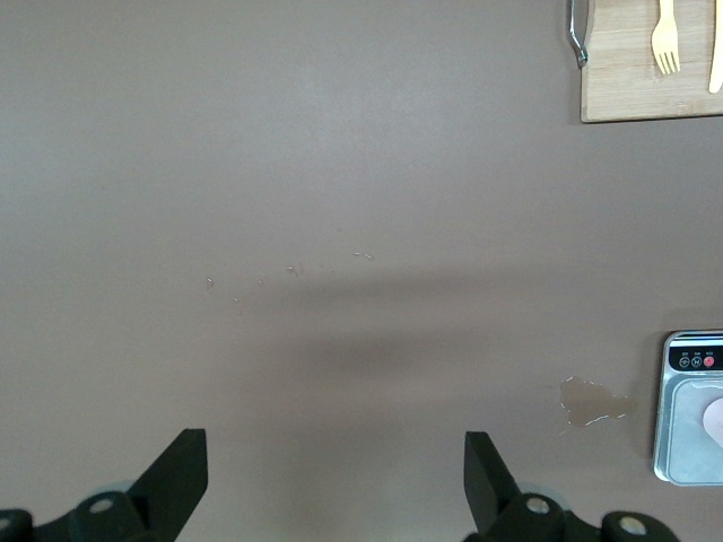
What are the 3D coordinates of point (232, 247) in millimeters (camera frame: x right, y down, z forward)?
(-163, -34, 536)

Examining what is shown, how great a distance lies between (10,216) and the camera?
0.534m

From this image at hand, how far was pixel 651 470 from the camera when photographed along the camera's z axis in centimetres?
58.2

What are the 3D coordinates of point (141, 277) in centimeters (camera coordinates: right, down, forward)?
(-28.0, 0.2, 54.6)

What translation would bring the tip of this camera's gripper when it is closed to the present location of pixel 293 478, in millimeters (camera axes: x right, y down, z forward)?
(-88, 215, 432)

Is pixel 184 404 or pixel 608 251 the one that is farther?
pixel 184 404

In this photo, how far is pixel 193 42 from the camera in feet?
1.609

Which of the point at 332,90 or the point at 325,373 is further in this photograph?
the point at 325,373

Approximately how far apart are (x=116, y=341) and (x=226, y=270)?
0.582 feet

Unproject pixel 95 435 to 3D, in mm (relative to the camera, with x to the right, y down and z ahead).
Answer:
(-367, 217, 591)

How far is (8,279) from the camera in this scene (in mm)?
550

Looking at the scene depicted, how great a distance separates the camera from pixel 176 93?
0.501 meters

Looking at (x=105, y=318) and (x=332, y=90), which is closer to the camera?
(x=332, y=90)

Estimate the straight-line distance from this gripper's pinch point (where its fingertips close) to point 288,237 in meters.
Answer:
0.392

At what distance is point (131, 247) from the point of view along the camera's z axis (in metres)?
0.539

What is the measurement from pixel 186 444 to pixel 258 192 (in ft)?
1.376

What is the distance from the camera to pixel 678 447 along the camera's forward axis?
0.537 m

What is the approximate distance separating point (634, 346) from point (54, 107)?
760 millimetres

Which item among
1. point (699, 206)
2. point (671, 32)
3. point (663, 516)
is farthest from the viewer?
point (663, 516)

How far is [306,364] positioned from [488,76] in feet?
1.337

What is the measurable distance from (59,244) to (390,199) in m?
0.414

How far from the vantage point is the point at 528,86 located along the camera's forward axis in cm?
49.1

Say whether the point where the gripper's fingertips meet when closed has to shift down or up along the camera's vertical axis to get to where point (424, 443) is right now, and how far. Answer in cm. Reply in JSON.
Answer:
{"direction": "down", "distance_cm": 16.1}

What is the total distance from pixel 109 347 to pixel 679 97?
0.743 m

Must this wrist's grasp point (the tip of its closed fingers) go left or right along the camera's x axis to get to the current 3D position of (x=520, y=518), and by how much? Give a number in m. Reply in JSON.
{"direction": "right", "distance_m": 0.046}

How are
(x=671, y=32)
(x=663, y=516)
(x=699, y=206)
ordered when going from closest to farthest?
(x=671, y=32) → (x=699, y=206) → (x=663, y=516)

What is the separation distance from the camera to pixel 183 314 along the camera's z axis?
0.554 metres
